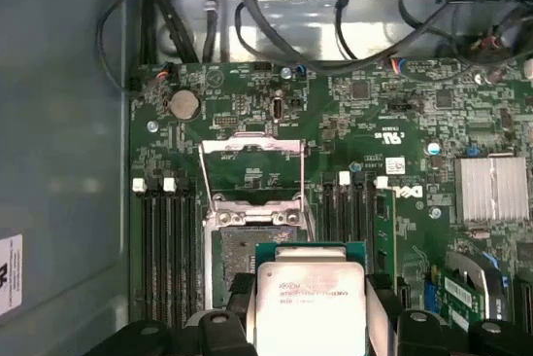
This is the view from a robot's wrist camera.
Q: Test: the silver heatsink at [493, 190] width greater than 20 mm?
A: yes
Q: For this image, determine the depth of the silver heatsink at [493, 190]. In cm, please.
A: Its depth is about 25.4 cm.
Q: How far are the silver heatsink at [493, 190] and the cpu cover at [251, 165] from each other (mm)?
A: About 163 mm, straight-line.
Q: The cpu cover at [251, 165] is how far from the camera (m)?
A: The cpu cover at [251, 165] sits about 0.267 m away.
